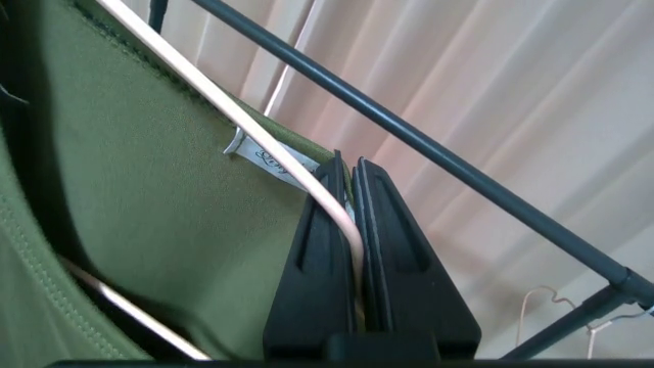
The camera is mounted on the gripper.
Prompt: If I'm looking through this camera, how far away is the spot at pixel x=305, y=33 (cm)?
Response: Around 64.0 cm

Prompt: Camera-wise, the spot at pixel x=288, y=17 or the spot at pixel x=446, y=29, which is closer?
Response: The spot at pixel x=446, y=29

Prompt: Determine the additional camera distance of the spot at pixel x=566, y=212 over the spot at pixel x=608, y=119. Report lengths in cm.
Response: Around 9.9 cm

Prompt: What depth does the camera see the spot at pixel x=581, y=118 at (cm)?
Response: Around 53.1 cm

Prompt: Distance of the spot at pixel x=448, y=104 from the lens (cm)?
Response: Around 60.5 cm

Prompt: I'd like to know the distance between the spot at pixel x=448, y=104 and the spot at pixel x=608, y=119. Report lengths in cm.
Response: Around 24.3 cm

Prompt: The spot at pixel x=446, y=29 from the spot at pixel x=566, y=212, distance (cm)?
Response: Around 40.5 cm

